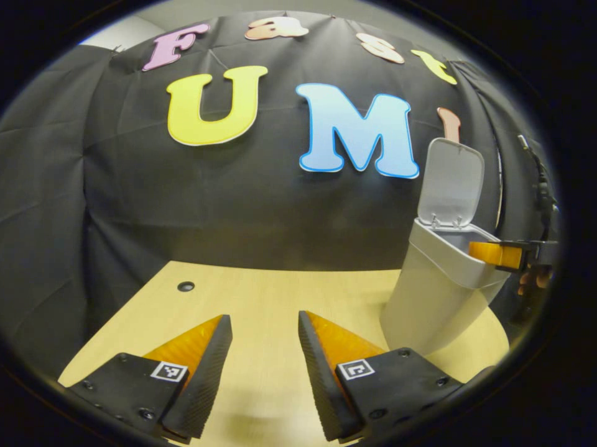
Depth reading at the spot at pixel (180,245)? Give it in cm.
Around 62.8 cm.
Estimate the camera's range to the spot at pixel (292,275). Give it in cm.
Depth: 68.3 cm.
I'd like the distance from the camera to the light wooden table at pixel (250,292). Give it in cm.
The light wooden table at pixel (250,292) sits about 57.8 cm away.
camera to the spot at pixel (160,277) distance pls
Give it in cm.
57.1 cm or so.
distance from camera to the spot at pixel (171,362)? Give it in cm.
Its depth is about 5.8 cm.
I'm wondering how far the light wooden table at pixel (250,292) is from the spot at pixel (329,237). Give it in cm.
Best guess: 32.1 cm.
